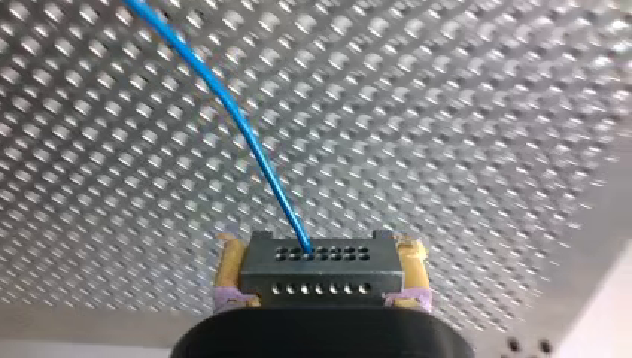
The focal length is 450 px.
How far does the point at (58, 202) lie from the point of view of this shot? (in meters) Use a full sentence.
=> The point at (58, 202) appears at a camera distance of 0.340 m.
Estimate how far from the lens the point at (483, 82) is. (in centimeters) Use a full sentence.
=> The point at (483, 82) lies at roughly 26.5 cm from the camera.
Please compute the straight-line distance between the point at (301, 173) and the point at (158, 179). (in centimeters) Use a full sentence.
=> The distance from the point at (301, 173) to the point at (158, 179) is 10.4 cm.
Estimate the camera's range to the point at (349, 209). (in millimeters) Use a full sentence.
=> From the viewpoint of this photo, the point at (349, 209) is 331 mm away.
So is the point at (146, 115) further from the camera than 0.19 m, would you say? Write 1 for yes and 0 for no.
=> 1
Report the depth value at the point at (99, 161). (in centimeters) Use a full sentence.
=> The point at (99, 161) is at a depth of 31.5 cm.
